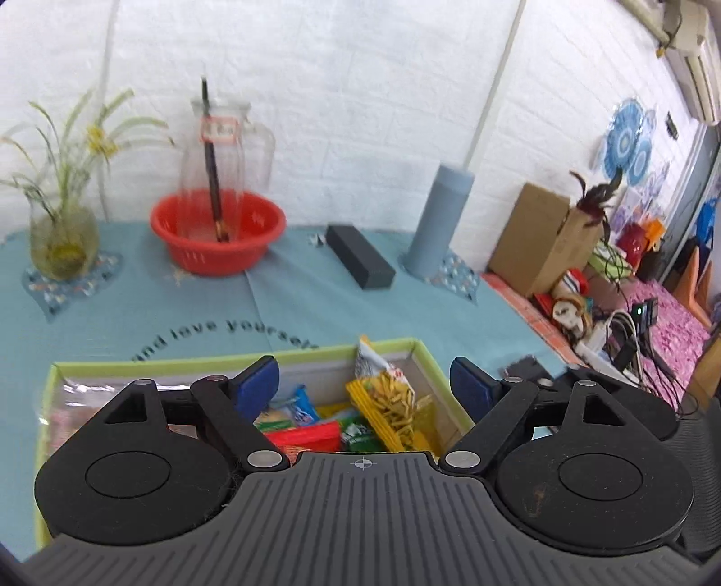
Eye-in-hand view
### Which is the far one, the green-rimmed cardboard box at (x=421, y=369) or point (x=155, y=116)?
point (x=155, y=116)

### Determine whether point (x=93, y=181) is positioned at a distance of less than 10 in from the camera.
no

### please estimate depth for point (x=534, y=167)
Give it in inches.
28.9

